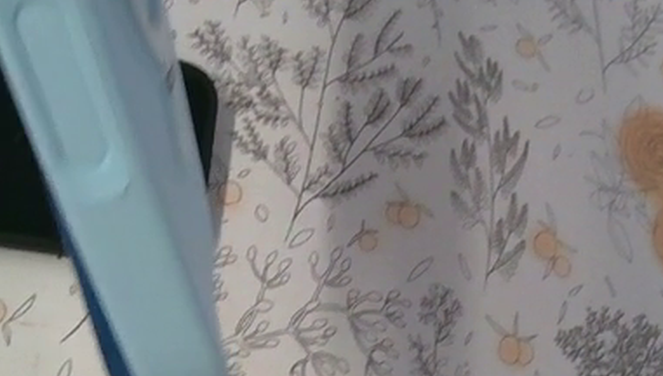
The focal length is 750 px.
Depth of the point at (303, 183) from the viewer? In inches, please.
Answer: I'd estimate 11.3 in.
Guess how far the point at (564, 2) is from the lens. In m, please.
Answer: About 0.347 m from the camera.
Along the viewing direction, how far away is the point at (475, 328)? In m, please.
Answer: 0.285 m from the camera.
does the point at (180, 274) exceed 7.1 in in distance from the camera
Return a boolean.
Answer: False
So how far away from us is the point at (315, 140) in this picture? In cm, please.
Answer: Close to 29.3 cm.
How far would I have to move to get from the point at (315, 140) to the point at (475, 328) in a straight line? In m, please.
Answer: That's roughly 0.096 m.
